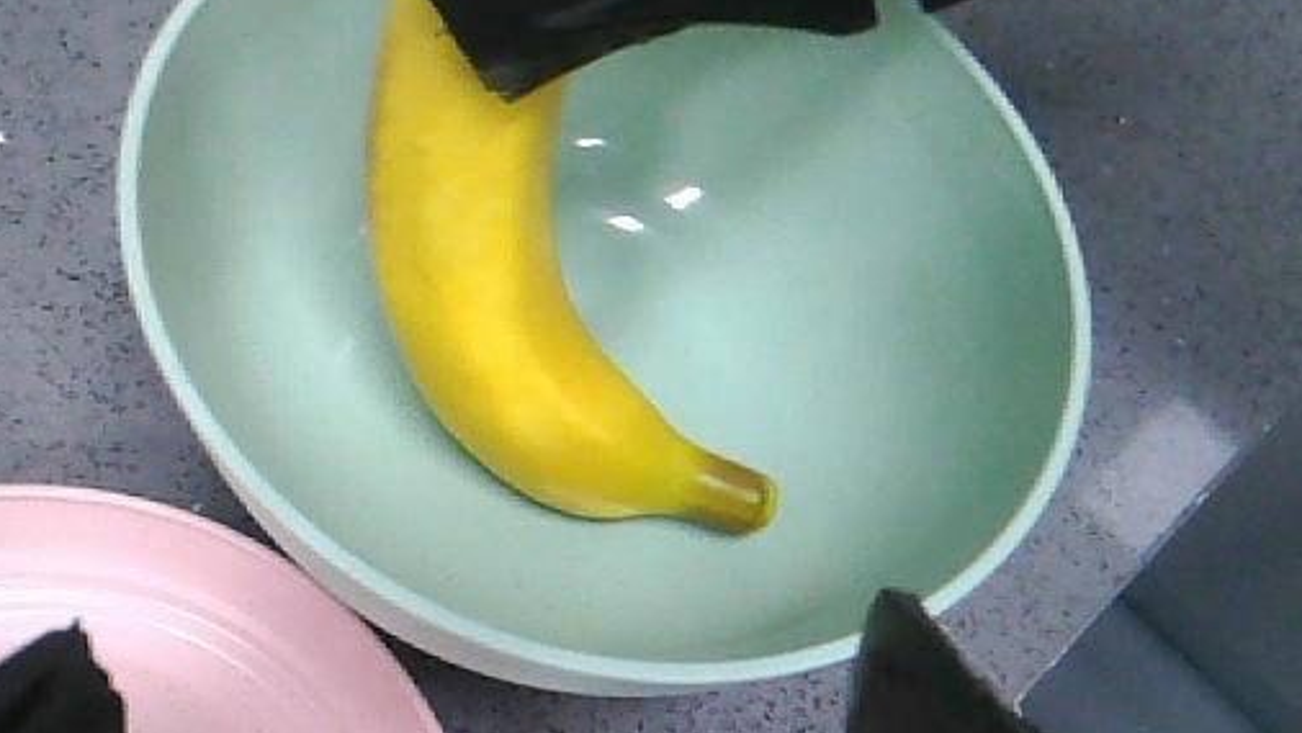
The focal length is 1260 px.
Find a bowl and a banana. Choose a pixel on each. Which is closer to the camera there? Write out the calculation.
Bowl: pixel (819, 250), depth ≈ 32.7 cm
Banana: pixel (510, 371), depth ≈ 28.6 cm
Comparison: 28.6 < 32.7
Closer: banana
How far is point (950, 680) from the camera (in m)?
0.100
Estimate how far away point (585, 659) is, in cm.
21.3
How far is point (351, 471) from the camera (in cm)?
30.0
